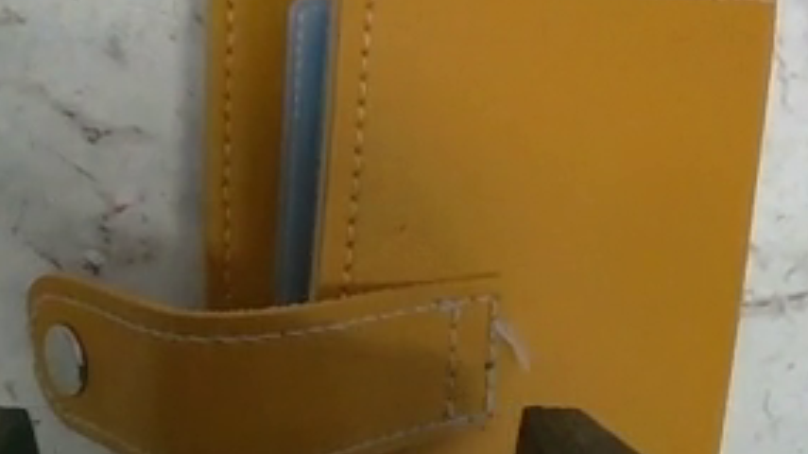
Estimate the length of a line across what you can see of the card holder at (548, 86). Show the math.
Actual size ≈ 10.2 cm
Opposite edges: (36, 287), (728, 373)
Size in the image = √((728 − 36)² + (373 − 287)²) = 697 px
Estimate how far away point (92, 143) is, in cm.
16.7
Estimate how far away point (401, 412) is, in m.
0.16
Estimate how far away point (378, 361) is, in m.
0.16
